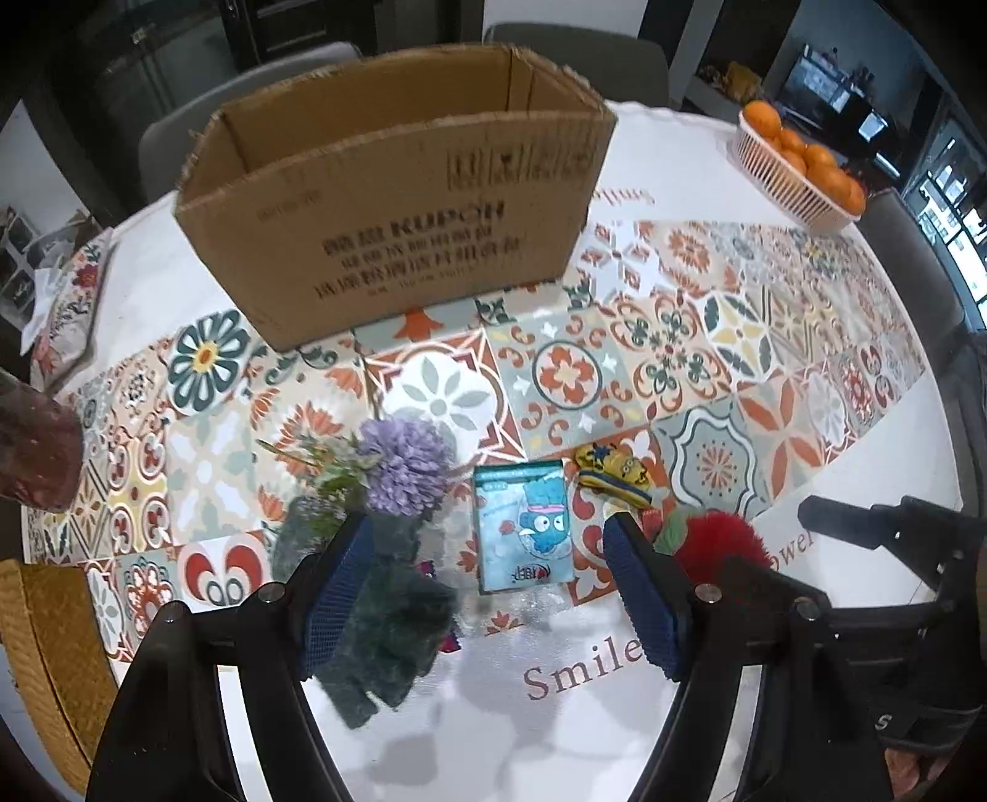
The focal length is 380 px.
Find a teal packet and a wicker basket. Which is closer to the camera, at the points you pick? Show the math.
Teal packet: at (522, 502), depth ≈ 20.5 cm
Wicker basket: at (755, 157), depth ≈ 35.6 cm
Depths: 20.5 < 35.6
Closer: teal packet
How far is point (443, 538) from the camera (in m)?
0.22
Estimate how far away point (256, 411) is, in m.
0.24
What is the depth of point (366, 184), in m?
0.15
